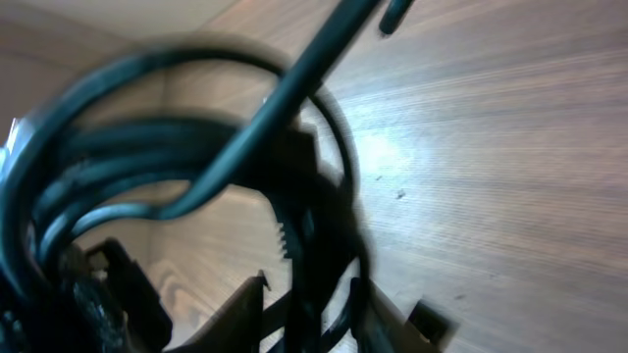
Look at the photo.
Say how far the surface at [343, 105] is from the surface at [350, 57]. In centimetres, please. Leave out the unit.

5.9

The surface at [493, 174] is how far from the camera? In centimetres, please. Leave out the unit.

26.4

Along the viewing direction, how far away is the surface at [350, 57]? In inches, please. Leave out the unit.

15.3

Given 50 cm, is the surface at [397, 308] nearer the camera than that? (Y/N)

Y.

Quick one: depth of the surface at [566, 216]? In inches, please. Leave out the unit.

8.9

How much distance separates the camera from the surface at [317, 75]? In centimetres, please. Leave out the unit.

6.3

